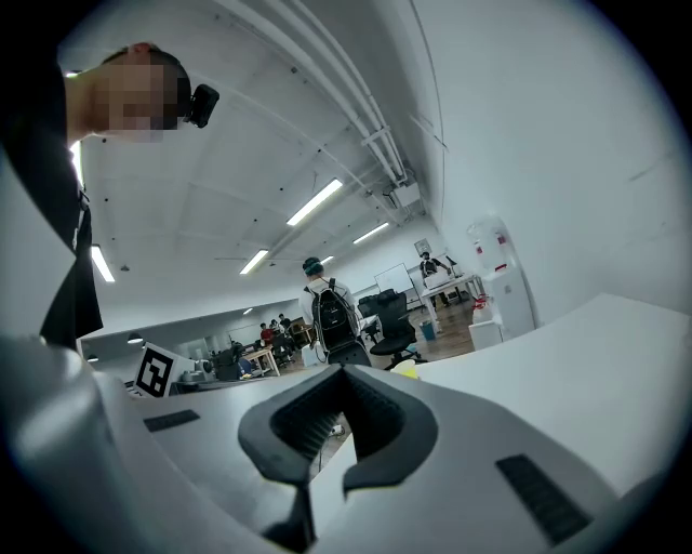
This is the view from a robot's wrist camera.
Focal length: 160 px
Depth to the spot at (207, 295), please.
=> around 342.7 cm
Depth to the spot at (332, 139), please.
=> around 209.1 cm
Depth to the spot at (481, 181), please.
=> around 94.2 cm
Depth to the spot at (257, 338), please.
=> around 443.3 cm
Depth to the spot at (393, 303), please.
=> around 225.2 cm
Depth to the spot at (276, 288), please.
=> around 484.4 cm
